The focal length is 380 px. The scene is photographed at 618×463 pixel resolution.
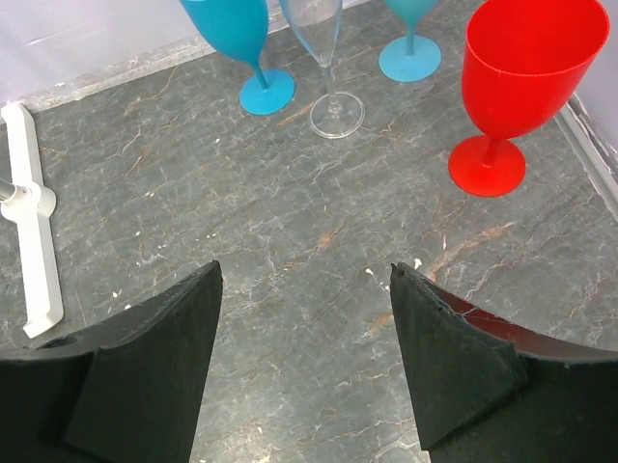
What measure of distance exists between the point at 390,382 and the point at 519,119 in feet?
0.776

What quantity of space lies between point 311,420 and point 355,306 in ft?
0.357

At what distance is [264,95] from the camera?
486 mm

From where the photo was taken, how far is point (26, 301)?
419 mm

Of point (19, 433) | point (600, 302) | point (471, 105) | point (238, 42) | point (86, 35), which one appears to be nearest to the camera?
point (19, 433)

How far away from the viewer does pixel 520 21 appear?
27.7 cm

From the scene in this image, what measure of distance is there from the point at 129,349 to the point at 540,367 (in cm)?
7.1

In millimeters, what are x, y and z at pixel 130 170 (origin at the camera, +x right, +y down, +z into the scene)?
(-232, -81, 488)

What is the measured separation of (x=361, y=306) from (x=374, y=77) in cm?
28.3

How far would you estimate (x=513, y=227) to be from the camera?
1.182ft

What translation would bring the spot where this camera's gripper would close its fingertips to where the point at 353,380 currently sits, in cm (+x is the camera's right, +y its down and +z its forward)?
(4.2, 11.6, 18.8)

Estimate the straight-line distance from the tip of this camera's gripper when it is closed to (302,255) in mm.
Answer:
244

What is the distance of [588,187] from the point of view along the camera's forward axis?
1.180 ft

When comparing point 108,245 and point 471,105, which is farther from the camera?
point 108,245

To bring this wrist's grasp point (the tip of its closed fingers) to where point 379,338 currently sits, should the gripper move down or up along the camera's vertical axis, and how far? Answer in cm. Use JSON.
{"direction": "down", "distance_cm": 8.0}

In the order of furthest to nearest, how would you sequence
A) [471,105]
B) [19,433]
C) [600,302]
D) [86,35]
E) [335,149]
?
[86,35] → [335,149] → [600,302] → [471,105] → [19,433]

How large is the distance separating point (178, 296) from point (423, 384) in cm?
7.4

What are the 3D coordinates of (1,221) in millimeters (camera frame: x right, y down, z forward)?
(-414, -15, 502)

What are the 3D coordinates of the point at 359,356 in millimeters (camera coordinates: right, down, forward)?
(47, 113, 344)

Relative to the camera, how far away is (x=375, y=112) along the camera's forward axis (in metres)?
0.444

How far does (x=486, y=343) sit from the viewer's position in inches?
2.89

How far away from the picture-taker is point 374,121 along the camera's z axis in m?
0.439

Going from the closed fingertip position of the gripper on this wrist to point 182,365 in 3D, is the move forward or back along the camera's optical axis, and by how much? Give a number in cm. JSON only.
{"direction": "back", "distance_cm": 4.8}

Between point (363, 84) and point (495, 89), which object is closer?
point (495, 89)

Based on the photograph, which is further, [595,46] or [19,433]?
[595,46]

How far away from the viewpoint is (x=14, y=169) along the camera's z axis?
506mm

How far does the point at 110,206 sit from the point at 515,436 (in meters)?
0.502
